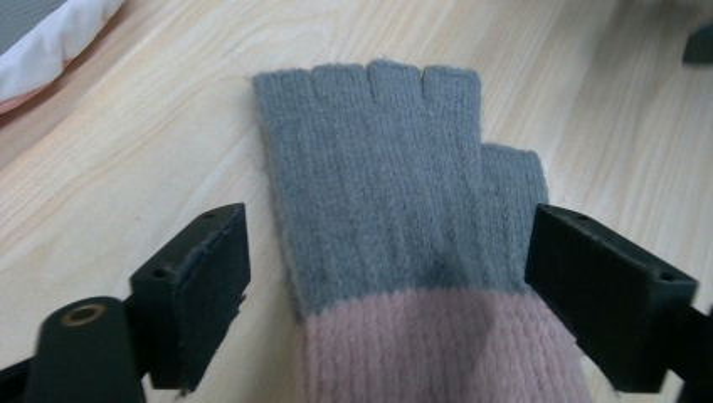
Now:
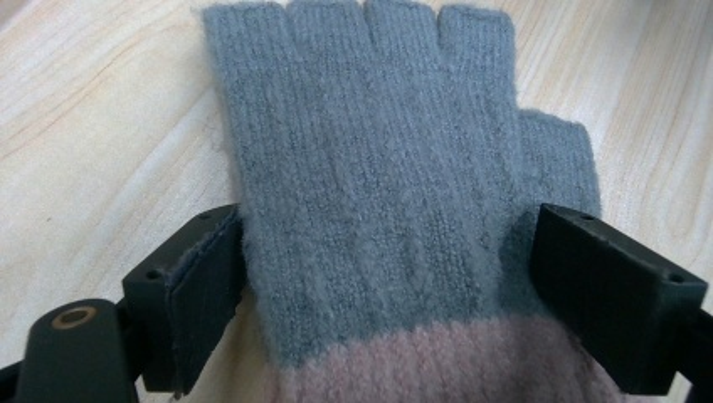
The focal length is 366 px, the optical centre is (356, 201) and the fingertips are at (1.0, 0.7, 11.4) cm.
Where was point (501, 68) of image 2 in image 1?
[469, 112]
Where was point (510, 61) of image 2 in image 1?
[476, 107]
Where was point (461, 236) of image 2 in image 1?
[430, 228]
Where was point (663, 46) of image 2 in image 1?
[596, 98]
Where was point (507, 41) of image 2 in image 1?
[474, 92]
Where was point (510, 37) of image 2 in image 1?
[476, 89]
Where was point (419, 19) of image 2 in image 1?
[408, 77]
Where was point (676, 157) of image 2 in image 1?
[604, 183]
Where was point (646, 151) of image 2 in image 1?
[581, 179]
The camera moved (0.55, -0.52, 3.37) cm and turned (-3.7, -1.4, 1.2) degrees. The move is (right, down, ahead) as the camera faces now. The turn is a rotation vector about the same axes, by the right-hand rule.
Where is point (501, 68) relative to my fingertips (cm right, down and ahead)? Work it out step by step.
Match in image 1: (469, 112)
Lens distortion: small
With the camera's turn undone = (469, 112) rotated by (3.7, 1.4, -1.2) degrees = (479, 83)
Shift in x = 479 - 501 = -22 px
Pixels from centre = 479 - 356 = 123 px
Depth = (focal length * move right - pixels from centre * move ahead) / shift = (366 * 0.55 - 123 * 3.37) / (-22) = (201.3 - 414.51) / (-22) = -213.21 / (-22) = 9.7 cm
Right of the camera = (x - centre x) * depth / focal length = (501 - 356) * 9.7 / 366 = 3.8 cm
Down from the camera = (y - centre y) * depth / focal length = (68 - 201) * 9.7 / 366 = -3.5 cm
Offset = (right, down, depth) - fingertips = (3.8, -3.5, 9.7) - (1.0, 0.7, 11.4) = (2.8, -4.2, -1.7) cm
Between the fingers? no
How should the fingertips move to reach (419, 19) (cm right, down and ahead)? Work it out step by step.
Match in image 1: (408, 77)
Lens distortion: small
With the camera's turn undone = (408, 77) rotated by (3.7, 1.4, -1.2) degrees = (416, 48)
Shift in y = 48 - 19 = 29 px
Pixels from centre = 48 - 201 = -153 px
Depth = (focal length * move down - pixels from centre * move ahead) / shift = (366 * (-0.52) - (-153) * 3.37) / 29 = (-190.32 - (-515.61)) / 29 = 325.29 / 29 = 11.2 cm
Right of the camera = (x - centre x) * depth / focal length = (419 - 356) * 11.2 / 366 = 1.9 cm
Down from the camera = (y - centre y) * depth / focal length = (19 - 201) * 11.2 / 366 = -5.6 cm
Offset = (right, down, depth) - fingertips = (1.9, -5.6, 11.2) - (1.0, 0.7, 11.4) = (0.9, -6.3, -0.2) cm
Between the fingers? no
